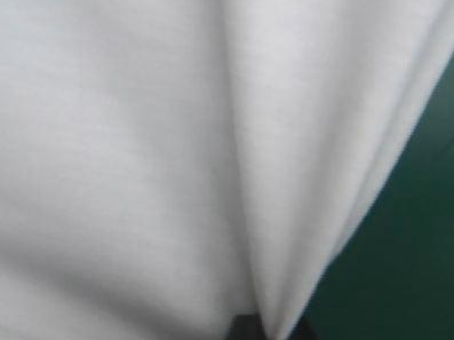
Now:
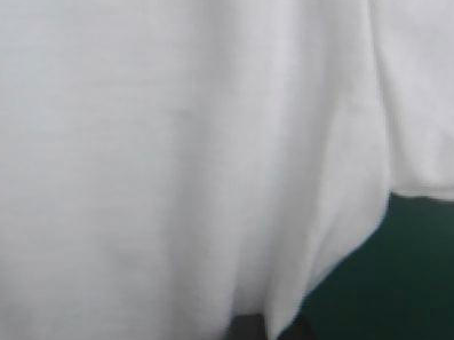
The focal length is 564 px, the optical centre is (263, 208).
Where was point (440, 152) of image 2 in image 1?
out of view
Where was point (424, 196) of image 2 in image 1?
out of view
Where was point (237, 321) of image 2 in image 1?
on the gripper
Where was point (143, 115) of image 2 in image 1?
out of view
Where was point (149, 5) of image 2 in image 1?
out of view
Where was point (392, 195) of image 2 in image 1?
out of view
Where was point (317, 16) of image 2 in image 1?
out of view
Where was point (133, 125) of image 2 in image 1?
out of view
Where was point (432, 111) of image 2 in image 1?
out of view
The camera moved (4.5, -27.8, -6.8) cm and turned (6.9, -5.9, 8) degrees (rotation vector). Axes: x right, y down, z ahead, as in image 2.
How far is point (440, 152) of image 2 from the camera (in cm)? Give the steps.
Same point in image 1: out of view, so can't triangulate
Estimated depth ≈ 11.7 cm
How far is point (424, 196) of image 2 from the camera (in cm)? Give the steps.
Same point in image 1: out of view, so can't triangulate
Estimated depth ≈ 11.9 cm
